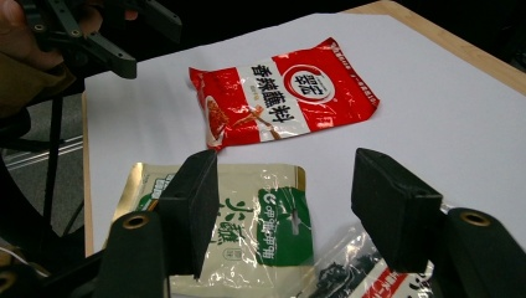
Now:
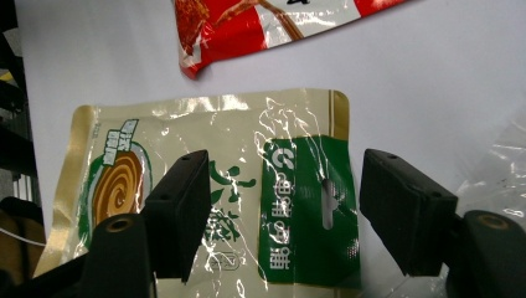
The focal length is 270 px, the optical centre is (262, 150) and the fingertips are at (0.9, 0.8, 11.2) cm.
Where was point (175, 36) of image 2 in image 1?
[205, 130]
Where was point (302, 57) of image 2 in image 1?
[279, 149]
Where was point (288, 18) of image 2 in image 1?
[273, 128]
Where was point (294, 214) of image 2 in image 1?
[277, 228]
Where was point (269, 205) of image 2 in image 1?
[262, 222]
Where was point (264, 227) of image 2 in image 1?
[259, 235]
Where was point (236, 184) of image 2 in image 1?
[242, 210]
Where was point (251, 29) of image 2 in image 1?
[252, 131]
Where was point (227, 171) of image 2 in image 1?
[237, 204]
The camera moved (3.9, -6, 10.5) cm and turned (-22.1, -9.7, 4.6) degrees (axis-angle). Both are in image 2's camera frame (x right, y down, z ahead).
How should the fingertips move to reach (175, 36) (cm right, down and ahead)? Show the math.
Match in image 1: (205, 130)
Lens distortion: small
With the camera's turn undone = (205, 130) rotated by (22.1, 9.7, -4.6) degrees = (242, 21)
Disparity in x = 242 - 175 = 67 px
Pixels from centre = 242 - 262 = -20 px
Depth = (focal length * move right - pixels from centre * move ahead) / disparity = (270 * 3.9 - (-20) * 10.5) / 67 = (1053 - (-210)) / 67 = 1263 / 67 = 18.9 cm
Right of the camera = (x - centre x) * depth / focal length = (175 - 262) * 18.9 / 270 = -6.1 cm
Down from the camera = (y - centre y) * depth / focal length = (36 - 150) * 18.9 / 270 = -8.0 cm
From the fingertips = (right, down, depth) - fingertips = (-6.1, -8.0, 18.9) - (0.9, 0.8, 11.2) = (-7.0, -8.8, 7.7) cm
Would closing now pinch that exact spot? no
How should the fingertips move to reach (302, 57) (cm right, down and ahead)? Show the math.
Match in image 1: (279, 149)
Lens distortion: small
With the camera's turn undone = (279, 149) rotated by (22.1, 9.7, -4.6) degrees = (325, 34)
Disparity in x = 325 - 302 = 23 px
Pixels from centre = 325 - 262 = 63 px
Depth = (focal length * move right - pixels from centre * move ahead) / disparity = (270 * 3.9 - 63 * 10.5) / 23 = (1053 - 661.5) / 23 = 391.5 / 23 = 17.0 cm
Right of the camera = (x - centre x) * depth / focal length = (302 - 262) * 17.0 / 270 = 2.5 cm
Down from the camera = (y - centre y) * depth / focal length = (57 - 150) * 17.0 / 270 = -5.9 cm
From the fingertips = (right, down, depth) - fingertips = (2.5, -5.9, 17.0) - (0.9, 0.8, 11.2) = (1.6, -6.7, 5.8) cm
Would closing now pinch that exact spot? no
